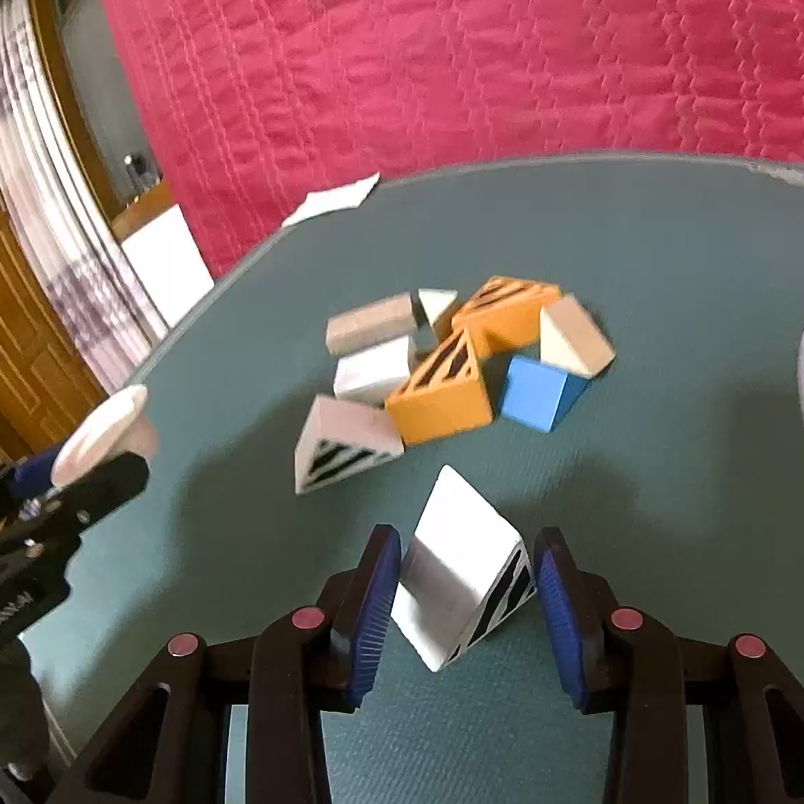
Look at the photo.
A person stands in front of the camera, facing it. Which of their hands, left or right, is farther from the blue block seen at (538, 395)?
Right
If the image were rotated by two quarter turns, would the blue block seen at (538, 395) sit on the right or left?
Left
